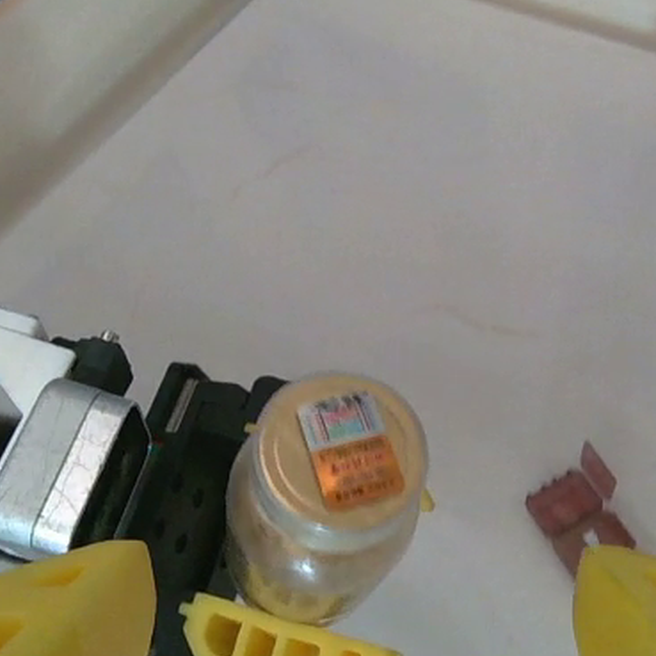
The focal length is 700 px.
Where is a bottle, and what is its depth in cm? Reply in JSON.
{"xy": [326, 493], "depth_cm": 15.1}
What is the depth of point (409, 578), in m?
0.425
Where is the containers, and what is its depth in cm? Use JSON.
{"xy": [571, 504], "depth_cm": 40.2}
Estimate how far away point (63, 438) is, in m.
0.172
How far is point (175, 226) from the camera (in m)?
0.619
